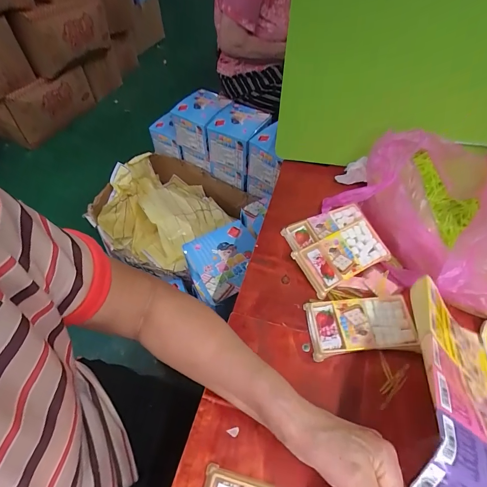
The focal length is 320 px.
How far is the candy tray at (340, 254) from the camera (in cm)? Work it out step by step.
Endpoints: (306, 277), (377, 234)
Actual size ≈ 12.4 cm
Size in pixels = √((377 - 306)² + (277 - 234)²) = 83 px
Distance = focal length × actual size / size in pixels = 320 × 12.4 / 83 = 47.8 cm
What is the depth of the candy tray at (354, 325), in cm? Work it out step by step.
Endpoints: (308, 332), (413, 322)
Actual size ≈ 14.0 cm
Size in pixels = √((413 - 308)² + (332 - 322)²) = 105 px
Distance = focal length × actual size / size in pixels = 320 × 14.0 / 105 = 42.7 cm
